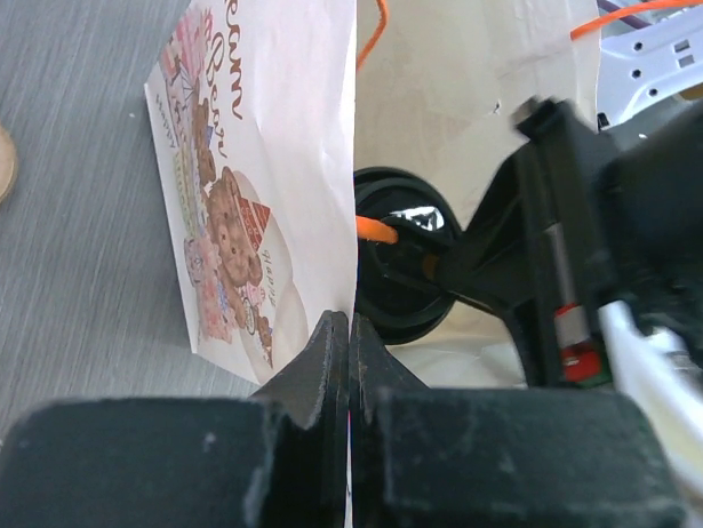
<question>So how far away from us is the surface at (477,44) in this picture?
(1) 27 cm
(2) 48 cm</question>
<answer>(2)</answer>
<question>How much distance lies between the surface at (690,81) and the surface at (420,308), point to point?
(1) 79 cm
(2) 16 cm
(3) 27 cm
(4) 46 cm</question>
<answer>(3)</answer>
<question>How far is the surface at (420,308) from me, looking through this camera?
(1) 13 cm
(2) 37 cm
(3) 62 cm
(4) 22 cm</question>
<answer>(4)</answer>
<question>Find the depth of the surface at (690,81).
(1) 6 cm
(2) 11 cm
(3) 18 cm
(4) 31 cm</question>
<answer>(4)</answer>
